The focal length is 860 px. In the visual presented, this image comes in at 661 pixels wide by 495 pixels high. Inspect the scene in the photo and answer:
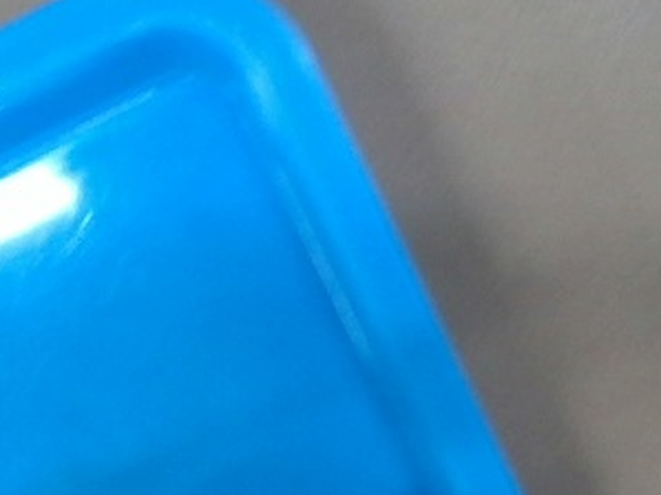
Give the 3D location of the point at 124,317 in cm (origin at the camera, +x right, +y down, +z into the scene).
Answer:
(-5.5, 1.9, 23.5)

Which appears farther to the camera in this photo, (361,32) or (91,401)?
(91,401)

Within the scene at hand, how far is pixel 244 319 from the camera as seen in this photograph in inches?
9.13

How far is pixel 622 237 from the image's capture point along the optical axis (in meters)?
0.219

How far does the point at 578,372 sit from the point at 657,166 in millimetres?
59

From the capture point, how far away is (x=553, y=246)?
0.222 metres

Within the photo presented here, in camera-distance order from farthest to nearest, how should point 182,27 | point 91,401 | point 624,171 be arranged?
point 91,401
point 624,171
point 182,27

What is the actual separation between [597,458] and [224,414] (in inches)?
4.09

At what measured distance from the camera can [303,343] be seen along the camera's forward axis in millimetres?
231

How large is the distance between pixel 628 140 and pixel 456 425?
0.085m

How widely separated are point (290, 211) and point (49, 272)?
0.222 feet

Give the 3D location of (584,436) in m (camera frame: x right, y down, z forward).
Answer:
(0.070, 0.052, 0.230)

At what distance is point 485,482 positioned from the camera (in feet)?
0.668

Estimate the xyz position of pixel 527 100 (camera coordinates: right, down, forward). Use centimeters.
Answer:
(5.0, -3.8, 21.6)

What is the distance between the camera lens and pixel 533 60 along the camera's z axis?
214 mm

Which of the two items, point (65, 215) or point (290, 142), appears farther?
point (65, 215)

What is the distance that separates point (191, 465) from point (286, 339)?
0.046 metres

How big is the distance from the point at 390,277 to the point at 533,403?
64 millimetres

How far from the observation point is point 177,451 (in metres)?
0.241

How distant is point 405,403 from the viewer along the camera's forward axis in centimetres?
20.5

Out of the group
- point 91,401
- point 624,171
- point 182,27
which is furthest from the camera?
point 91,401

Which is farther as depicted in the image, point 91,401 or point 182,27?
point 91,401

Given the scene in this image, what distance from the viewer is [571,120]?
216mm
